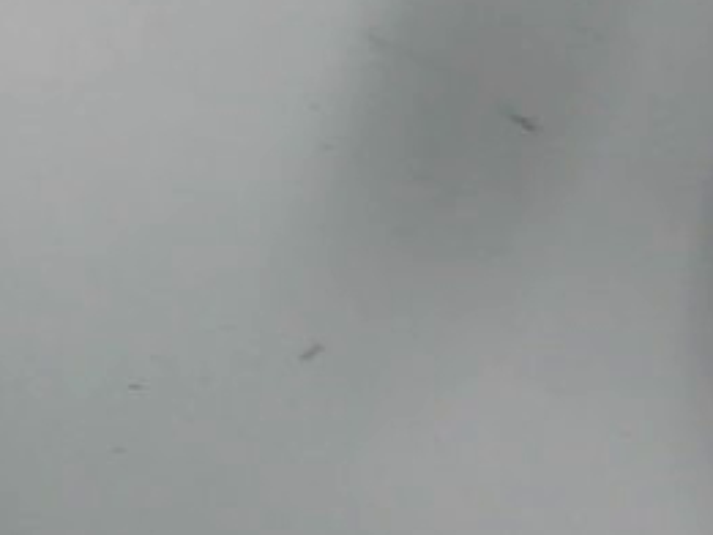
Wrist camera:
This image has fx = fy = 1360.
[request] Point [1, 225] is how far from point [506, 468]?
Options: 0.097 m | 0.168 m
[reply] 0.097 m
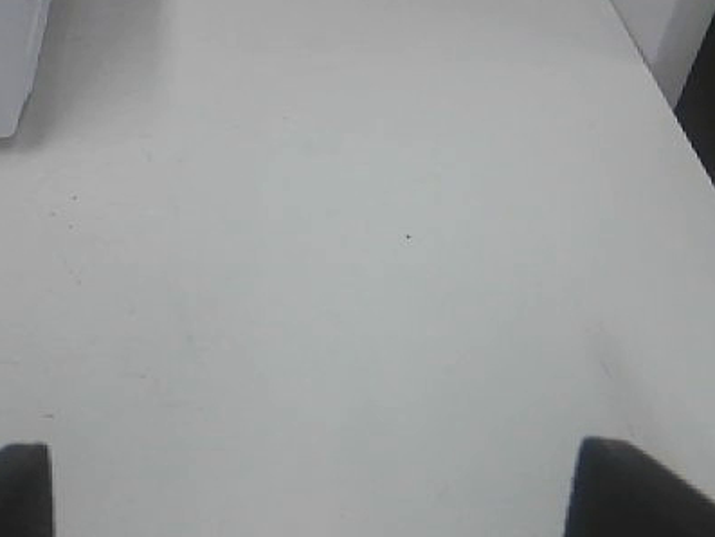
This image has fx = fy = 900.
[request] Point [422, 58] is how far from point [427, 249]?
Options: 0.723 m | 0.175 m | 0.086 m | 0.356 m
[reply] 0.175 m
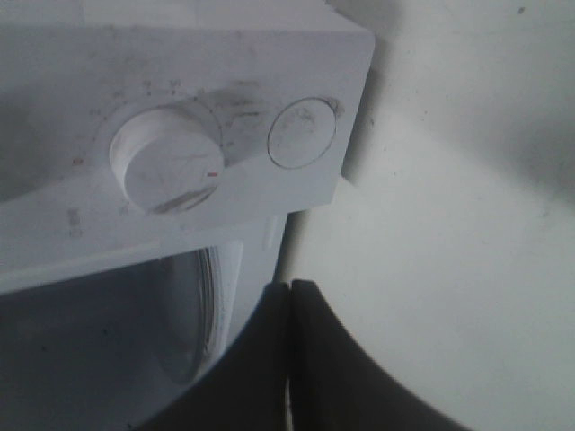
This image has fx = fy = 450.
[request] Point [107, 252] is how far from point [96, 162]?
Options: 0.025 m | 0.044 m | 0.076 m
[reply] 0.044 m
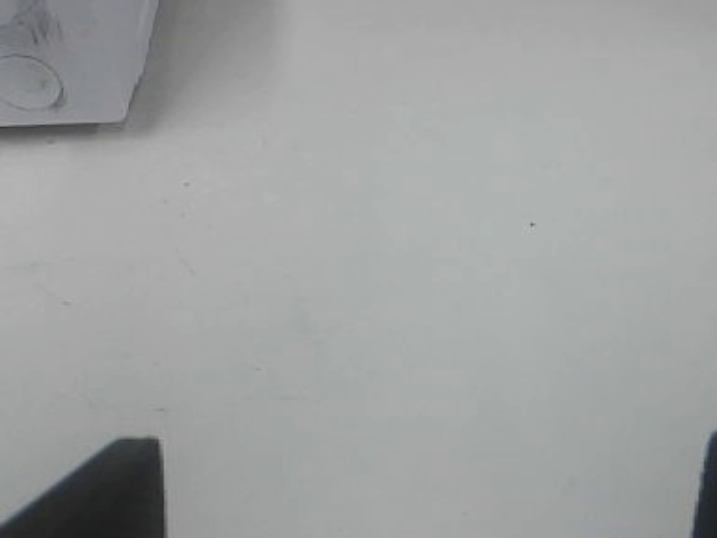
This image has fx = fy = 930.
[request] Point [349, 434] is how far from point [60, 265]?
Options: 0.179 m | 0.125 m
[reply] 0.179 m
